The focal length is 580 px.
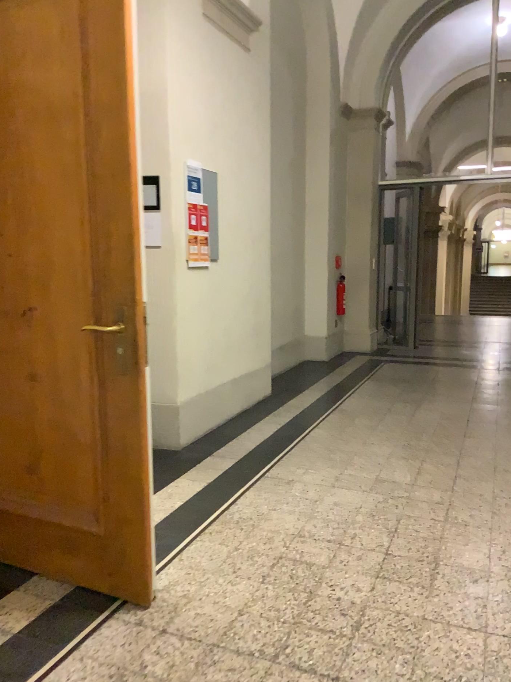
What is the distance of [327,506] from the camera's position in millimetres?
2926

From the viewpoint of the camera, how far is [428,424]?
4.31 m

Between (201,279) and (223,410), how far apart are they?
3.53 ft

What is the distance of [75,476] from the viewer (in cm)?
220

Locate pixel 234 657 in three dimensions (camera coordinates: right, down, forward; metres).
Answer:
(-0.07, 0.98, 1.82)

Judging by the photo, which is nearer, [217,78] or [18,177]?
[18,177]

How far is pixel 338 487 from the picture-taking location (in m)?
3.17

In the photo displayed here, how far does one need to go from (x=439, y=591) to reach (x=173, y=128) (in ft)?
9.41

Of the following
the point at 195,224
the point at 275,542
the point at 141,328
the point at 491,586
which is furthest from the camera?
the point at 195,224

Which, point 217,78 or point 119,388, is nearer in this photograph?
point 119,388

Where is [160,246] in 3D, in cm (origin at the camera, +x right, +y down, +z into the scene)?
(-57, -57, 349)

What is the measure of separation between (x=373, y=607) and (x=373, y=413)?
8.58 ft

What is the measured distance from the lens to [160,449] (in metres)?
3.70

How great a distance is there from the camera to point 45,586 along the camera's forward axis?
7.32 ft

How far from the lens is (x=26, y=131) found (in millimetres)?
2084

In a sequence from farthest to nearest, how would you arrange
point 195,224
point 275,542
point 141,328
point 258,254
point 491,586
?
1. point 258,254
2. point 195,224
3. point 275,542
4. point 491,586
5. point 141,328

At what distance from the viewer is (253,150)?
468cm

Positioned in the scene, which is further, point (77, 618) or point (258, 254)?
point (258, 254)

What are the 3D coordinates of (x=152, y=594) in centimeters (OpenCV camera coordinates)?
(-38, 93, 214)

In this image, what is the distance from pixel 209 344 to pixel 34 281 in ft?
6.78

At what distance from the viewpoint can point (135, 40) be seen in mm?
3215

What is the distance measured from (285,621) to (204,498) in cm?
111

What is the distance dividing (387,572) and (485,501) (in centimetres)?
95
